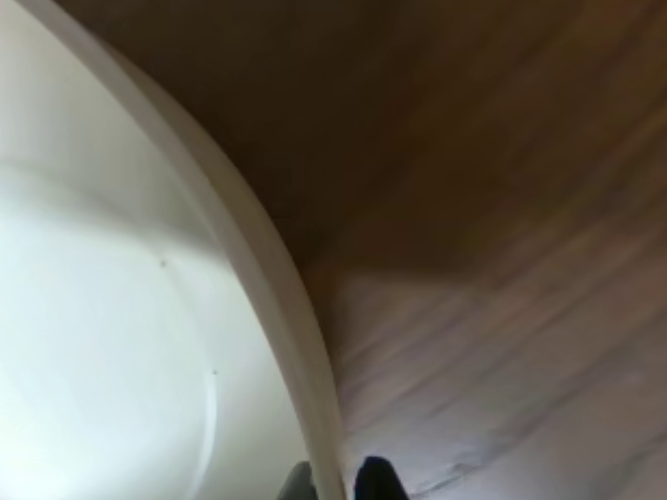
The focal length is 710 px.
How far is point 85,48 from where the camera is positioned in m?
0.124

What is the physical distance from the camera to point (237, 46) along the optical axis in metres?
0.126

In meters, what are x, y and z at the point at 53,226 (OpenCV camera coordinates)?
(-0.053, -0.005, 0.133)

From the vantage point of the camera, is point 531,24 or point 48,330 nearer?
point 531,24

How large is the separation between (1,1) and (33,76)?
1.3 centimetres

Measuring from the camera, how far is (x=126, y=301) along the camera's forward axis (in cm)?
13.4

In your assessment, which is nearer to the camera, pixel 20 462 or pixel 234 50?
pixel 234 50

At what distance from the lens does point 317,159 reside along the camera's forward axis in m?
0.127

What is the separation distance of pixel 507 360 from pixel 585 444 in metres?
0.022

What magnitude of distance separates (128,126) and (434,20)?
56 millimetres

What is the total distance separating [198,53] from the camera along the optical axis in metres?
0.127

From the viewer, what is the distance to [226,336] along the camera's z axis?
5.10 inches

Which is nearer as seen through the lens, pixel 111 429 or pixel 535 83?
pixel 535 83

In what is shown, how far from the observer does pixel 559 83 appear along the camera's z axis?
0.389 ft

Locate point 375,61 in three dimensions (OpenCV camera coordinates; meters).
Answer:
(0.007, -0.033, 0.122)

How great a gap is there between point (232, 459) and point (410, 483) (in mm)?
34

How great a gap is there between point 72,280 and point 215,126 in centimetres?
4.1

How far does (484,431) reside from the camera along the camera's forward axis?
13.1 cm

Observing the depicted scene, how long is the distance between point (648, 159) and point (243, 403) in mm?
84

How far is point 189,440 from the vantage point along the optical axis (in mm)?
138

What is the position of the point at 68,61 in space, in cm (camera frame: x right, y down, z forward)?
(-4.6, -3.3, 12.2)
